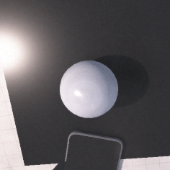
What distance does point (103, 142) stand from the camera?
12.01 inches

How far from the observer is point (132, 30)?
27.3cm

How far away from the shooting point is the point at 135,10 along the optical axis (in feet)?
0.88

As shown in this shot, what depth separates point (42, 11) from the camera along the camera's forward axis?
0.944 ft

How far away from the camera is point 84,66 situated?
0.801 feet

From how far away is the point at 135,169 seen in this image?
316 millimetres

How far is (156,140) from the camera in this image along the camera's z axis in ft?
0.98
